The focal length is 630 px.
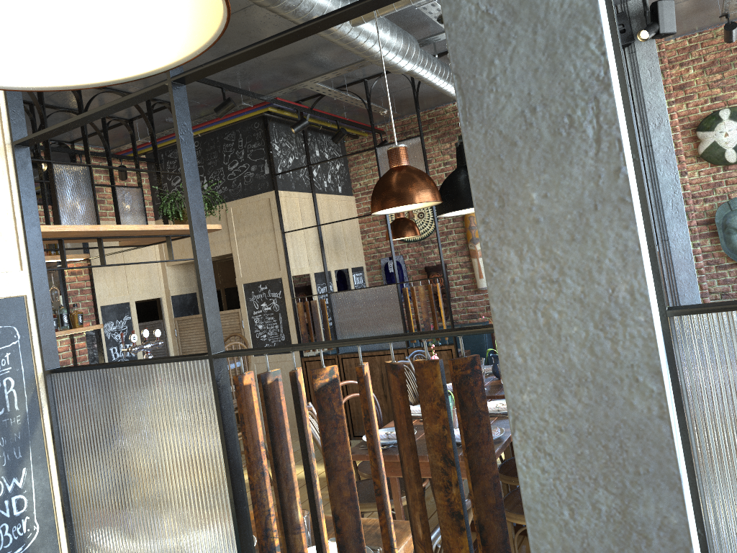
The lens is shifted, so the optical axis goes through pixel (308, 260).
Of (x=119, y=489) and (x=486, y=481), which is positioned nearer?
(x=486, y=481)

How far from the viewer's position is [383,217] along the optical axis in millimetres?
7709

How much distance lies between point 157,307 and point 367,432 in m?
6.09

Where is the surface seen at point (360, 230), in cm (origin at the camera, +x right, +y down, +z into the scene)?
(65, -37, 789)

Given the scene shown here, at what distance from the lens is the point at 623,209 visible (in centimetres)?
91

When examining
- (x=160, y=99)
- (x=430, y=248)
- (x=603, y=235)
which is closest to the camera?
(x=603, y=235)

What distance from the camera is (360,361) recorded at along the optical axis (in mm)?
1312

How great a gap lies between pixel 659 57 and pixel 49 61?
6.35 meters

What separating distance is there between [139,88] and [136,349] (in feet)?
6.88

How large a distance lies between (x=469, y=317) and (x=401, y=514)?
4.51m

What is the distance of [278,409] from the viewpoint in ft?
4.70

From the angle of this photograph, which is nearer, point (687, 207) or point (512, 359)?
point (512, 359)

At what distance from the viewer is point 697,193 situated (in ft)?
19.8

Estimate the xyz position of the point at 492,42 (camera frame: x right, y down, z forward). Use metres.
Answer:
(0.29, -0.34, 0.99)

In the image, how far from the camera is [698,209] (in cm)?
603

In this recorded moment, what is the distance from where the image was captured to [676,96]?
19.9 ft

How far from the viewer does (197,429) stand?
5.05 feet

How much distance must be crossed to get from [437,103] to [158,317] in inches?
156

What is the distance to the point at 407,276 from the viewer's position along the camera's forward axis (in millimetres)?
7555

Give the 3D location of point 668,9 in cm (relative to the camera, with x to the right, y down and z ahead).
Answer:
(265, -184, 467)

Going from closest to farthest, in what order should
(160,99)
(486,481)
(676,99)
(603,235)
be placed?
1. (603,235)
2. (486,481)
3. (160,99)
4. (676,99)

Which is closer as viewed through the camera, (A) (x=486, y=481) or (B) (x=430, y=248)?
(A) (x=486, y=481)

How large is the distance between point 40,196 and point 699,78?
20.8 feet
